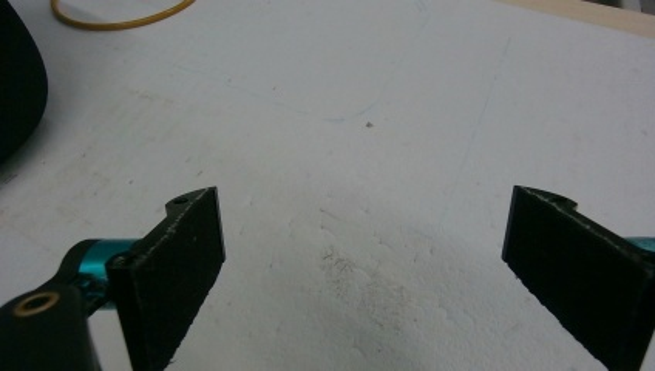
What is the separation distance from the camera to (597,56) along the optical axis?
0.261 meters

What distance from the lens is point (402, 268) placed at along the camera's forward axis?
0.176m

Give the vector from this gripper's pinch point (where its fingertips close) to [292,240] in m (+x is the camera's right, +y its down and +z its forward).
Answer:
(-0.028, 0.024, 0.075)

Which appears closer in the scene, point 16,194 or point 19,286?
point 19,286

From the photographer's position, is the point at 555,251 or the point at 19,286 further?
the point at 19,286

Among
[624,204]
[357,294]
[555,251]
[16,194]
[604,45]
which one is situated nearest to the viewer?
[555,251]

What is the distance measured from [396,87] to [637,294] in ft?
0.693

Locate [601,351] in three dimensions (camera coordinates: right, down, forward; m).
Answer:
(0.056, 0.034, 0.068)

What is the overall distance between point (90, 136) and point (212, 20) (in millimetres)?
151

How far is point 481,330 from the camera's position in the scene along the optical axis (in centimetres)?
15.8

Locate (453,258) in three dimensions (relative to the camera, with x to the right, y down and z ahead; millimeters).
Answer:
(67, 39, 178)

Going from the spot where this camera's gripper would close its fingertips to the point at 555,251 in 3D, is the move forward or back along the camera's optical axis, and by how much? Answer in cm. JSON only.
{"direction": "back", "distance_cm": 3.3}

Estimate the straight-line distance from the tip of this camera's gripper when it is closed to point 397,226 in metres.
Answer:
0.085

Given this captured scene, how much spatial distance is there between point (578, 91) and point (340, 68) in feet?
0.572

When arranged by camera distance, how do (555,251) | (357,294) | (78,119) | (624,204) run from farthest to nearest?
(78,119)
(624,204)
(357,294)
(555,251)

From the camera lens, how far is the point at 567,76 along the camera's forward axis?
250 millimetres

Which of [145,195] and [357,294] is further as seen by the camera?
[145,195]

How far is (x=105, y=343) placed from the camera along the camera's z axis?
0.162 metres

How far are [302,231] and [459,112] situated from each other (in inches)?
5.48

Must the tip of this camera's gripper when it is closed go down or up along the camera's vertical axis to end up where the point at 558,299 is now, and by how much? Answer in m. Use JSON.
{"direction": "down", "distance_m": 0.021}

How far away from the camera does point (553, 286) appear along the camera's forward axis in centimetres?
8.1

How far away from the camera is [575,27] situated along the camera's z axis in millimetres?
281

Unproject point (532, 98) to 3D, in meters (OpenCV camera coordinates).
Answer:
(0.147, -0.062, 0.239)

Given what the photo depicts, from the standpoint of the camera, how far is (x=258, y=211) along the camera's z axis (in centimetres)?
19.9

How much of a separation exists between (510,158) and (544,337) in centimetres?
10.5

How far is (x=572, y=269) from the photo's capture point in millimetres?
75

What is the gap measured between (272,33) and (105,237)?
8.20 inches
